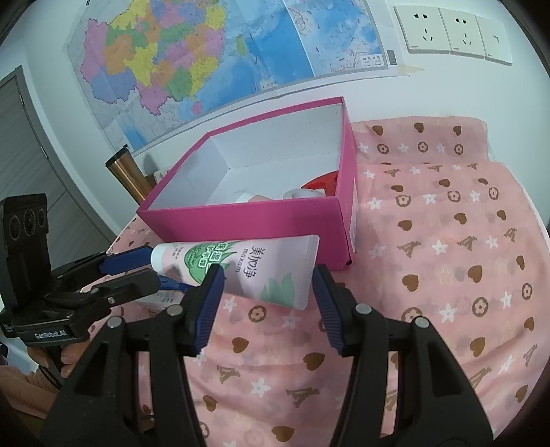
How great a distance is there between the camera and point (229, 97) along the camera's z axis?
384 mm

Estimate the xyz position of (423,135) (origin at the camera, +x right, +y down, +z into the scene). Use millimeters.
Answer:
(269, -137, 270)

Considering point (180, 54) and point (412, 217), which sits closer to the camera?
point (412, 217)

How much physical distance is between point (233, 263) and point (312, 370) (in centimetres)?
12.0

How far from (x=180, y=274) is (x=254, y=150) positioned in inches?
12.88

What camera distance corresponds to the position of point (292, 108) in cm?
32.5

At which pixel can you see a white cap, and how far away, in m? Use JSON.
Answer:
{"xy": [158, 258], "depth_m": 0.169}

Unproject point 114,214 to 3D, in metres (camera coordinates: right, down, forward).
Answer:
(-1.018, -0.009, 1.155)

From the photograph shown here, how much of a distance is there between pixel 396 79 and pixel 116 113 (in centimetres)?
77.1

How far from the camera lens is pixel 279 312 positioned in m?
0.20

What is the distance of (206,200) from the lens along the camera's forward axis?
1.378ft

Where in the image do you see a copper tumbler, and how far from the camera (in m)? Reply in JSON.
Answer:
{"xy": [129, 172], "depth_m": 0.491}

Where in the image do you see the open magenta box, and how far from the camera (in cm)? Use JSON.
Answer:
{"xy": [241, 220], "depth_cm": 19.4}

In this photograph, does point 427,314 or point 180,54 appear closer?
point 427,314

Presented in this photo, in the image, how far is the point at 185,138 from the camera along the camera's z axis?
0.51 m

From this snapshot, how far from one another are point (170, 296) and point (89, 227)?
1390 mm

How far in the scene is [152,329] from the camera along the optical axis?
6.1 centimetres

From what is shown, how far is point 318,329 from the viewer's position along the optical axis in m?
0.17

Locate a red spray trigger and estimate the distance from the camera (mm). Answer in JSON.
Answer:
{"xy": [320, 182], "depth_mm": 298}

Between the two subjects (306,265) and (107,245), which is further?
(107,245)

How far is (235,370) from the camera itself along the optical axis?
0.543 ft
